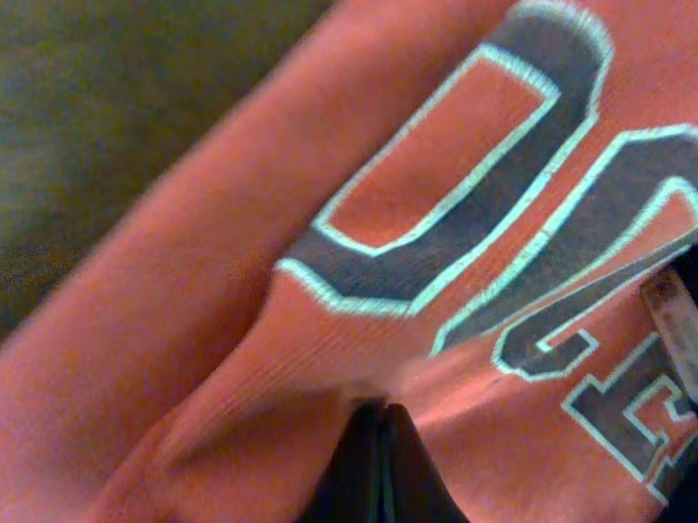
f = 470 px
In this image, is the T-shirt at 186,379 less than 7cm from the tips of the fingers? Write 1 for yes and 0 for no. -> 1
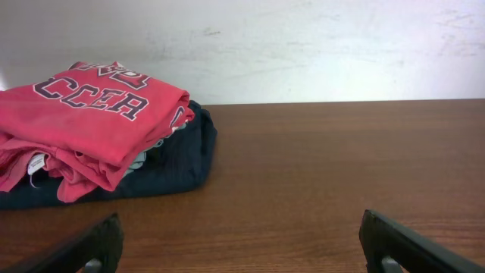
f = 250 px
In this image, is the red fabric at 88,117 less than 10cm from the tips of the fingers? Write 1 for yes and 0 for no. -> 0
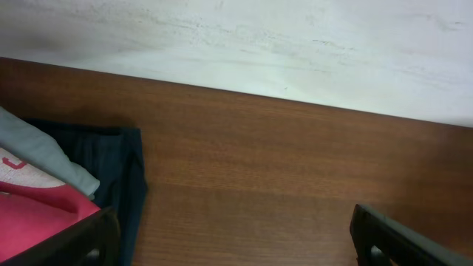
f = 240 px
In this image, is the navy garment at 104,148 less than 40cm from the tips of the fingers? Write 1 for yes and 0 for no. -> 1
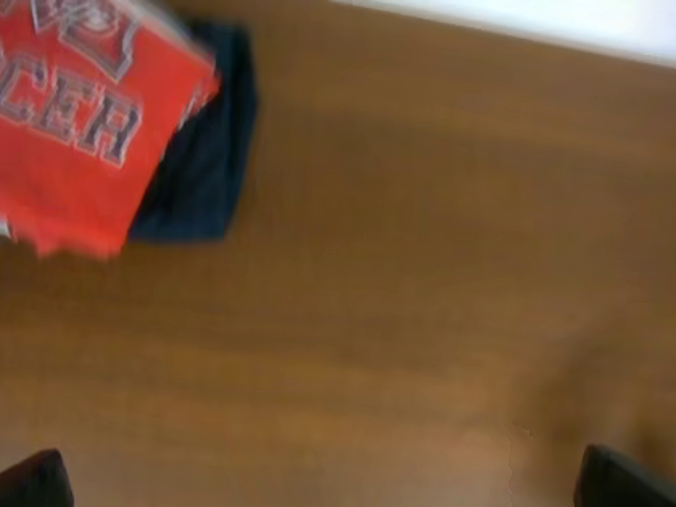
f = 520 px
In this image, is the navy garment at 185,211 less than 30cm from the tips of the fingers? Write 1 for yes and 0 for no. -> 0
